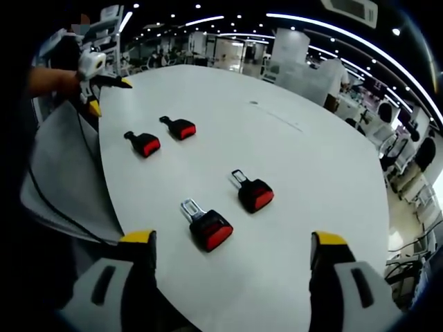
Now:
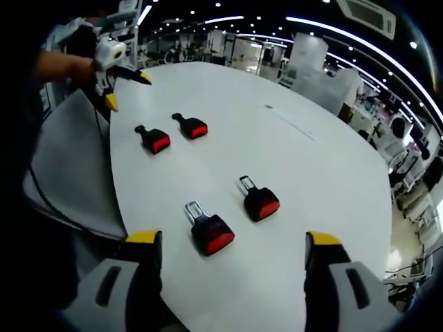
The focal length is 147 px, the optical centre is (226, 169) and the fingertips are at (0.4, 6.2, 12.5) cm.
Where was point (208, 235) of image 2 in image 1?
[207, 230]
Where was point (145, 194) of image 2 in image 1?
[139, 197]
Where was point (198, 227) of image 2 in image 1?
[195, 223]
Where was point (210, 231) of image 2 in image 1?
[208, 226]
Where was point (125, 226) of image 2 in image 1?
[123, 230]
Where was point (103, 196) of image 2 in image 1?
[99, 204]
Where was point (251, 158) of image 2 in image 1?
[241, 153]
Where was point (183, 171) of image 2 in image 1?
[175, 171]
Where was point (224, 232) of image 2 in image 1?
[222, 225]
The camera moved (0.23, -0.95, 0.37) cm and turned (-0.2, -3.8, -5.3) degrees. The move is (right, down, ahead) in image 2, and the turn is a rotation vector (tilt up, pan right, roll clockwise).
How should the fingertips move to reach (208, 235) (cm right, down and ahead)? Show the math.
Match in image 1: (207, 230)
Lens distortion: small
Corrected for the turn = (207, 230) rotated by (0.2, 3.8, 5.3) degrees = (211, 227)
Shift in y = 227 - 235 = -8 px, too small to triangulate
Depth by eye: about 18.3 cm
Right of the camera: about -2.3 cm
Down from the camera: about 9.0 cm
Offset = (right, down, depth) - fingertips = (-2.3, 9.0, 18.3) - (0.4, 6.2, 12.5) = (-2.7, 2.8, 5.8) cm
Between the fingers? no
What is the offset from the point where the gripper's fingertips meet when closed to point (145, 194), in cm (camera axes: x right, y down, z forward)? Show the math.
Match in image 1: (139, 197)
Lens distortion: too large to triangulate
Depth by eye: about 23.6 cm
Right of the camera: about -14.7 cm
Down from the camera: about 4.7 cm
Offset = (right, down, depth) - fingertips = (-14.7, 4.7, 23.6) - (0.4, 6.2, 12.5) = (-15.1, -1.5, 11.1) cm
Between the fingers? no
